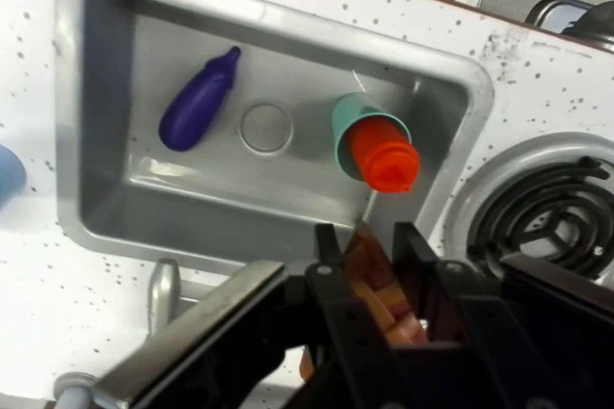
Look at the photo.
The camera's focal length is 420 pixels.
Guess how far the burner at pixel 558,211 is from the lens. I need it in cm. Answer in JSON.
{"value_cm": 28.1}
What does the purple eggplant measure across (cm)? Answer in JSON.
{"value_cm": 2.8}
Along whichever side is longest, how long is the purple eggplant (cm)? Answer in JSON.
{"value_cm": 8.7}
